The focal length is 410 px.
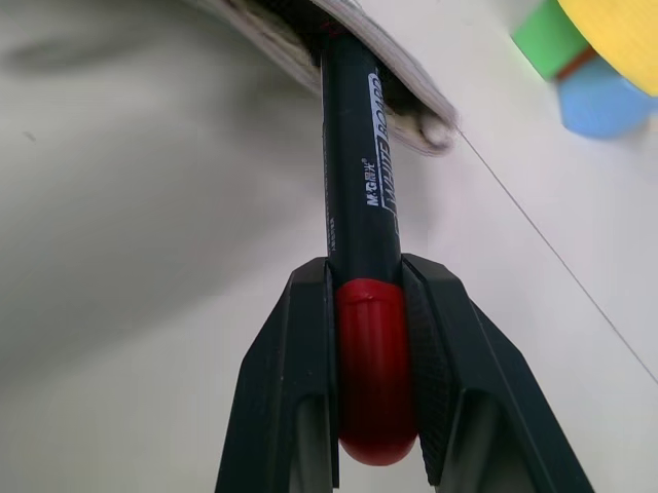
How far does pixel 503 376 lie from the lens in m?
0.06

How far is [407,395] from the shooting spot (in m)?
0.07

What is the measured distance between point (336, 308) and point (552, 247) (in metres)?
0.26

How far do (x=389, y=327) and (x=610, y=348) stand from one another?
271 mm

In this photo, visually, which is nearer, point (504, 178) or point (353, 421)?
point (353, 421)

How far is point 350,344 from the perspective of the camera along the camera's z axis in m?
0.08

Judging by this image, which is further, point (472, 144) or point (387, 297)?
point (472, 144)

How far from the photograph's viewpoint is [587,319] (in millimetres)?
271

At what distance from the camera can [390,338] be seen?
76 millimetres

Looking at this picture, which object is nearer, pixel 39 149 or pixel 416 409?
pixel 416 409

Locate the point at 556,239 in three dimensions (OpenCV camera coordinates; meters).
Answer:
(0.168, -0.005, 0.290)

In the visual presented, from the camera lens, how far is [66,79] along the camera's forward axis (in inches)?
6.74

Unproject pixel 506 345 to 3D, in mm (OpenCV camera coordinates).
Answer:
(29, 16, 65)

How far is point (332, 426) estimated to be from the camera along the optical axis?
0.197ft

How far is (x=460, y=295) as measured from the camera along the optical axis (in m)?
0.07

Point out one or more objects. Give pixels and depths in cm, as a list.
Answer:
- red marker [361,205]: 9.7 cm

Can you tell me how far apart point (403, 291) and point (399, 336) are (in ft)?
0.04
